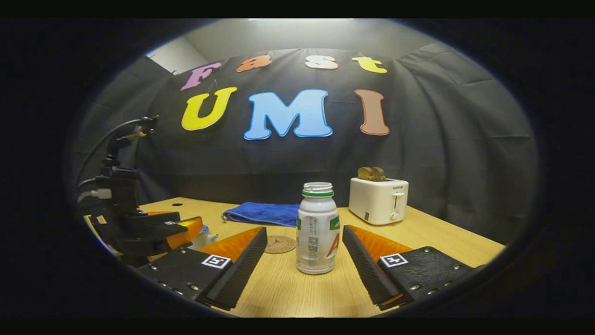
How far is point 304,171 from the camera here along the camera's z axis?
0.61m

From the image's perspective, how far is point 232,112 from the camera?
67.4cm

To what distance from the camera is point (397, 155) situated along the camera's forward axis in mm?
582

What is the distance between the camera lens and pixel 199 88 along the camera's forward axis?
70.2cm

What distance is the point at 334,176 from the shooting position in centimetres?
60.2

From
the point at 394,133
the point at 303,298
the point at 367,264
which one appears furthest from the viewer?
the point at 394,133

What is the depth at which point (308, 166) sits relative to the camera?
0.61 metres

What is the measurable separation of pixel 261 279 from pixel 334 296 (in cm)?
10.5

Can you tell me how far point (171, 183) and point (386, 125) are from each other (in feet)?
3.60

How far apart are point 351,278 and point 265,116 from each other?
0.68 meters

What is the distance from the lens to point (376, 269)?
63mm

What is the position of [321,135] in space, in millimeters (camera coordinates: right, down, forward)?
(93, -143, 614)

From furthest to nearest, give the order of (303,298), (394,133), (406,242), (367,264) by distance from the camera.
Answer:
(394,133), (406,242), (303,298), (367,264)

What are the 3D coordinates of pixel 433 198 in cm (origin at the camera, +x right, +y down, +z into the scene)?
(64.7, 14.2, 54.5)

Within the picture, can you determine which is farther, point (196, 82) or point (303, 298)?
point (196, 82)

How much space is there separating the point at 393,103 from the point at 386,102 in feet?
0.12

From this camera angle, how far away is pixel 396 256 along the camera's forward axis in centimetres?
6.8

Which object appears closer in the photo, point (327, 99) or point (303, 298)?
point (303, 298)

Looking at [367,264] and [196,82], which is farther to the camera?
[196,82]

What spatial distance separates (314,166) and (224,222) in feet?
1.28

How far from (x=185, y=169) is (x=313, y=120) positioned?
0.68 metres

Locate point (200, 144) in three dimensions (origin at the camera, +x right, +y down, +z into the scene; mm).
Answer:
(-475, -142, 687)

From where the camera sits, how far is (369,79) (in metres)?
0.62
